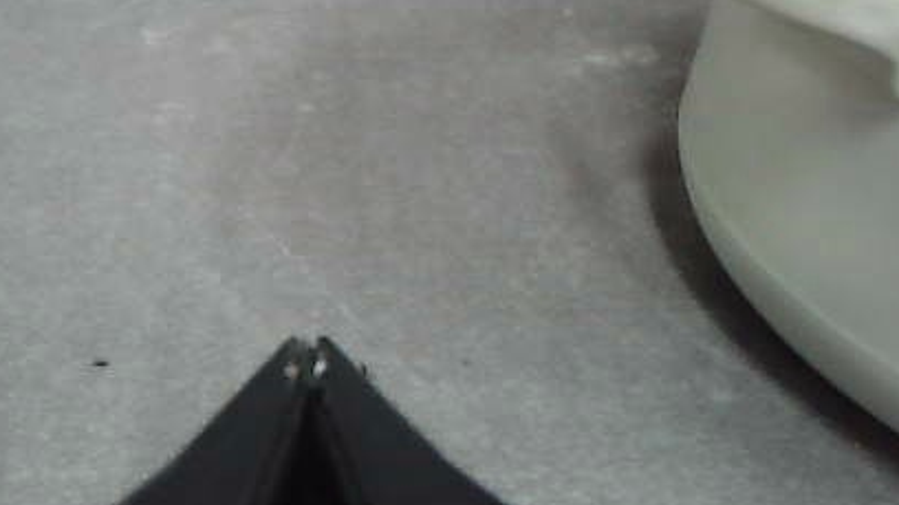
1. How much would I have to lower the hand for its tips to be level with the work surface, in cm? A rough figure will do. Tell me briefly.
The tips are 11 cm up.
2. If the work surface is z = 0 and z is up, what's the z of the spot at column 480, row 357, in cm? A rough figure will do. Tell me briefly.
Its height is 0 cm.
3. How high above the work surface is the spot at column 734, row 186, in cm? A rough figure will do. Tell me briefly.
It's 5 cm up.
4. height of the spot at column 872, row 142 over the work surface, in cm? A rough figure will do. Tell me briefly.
Its height is 8 cm.
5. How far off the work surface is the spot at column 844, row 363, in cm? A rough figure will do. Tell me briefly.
Its height is 3 cm.
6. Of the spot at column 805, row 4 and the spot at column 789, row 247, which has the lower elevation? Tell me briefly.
It's the spot at column 789, row 247.
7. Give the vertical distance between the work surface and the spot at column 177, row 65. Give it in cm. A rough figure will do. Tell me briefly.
It's 0 cm up.
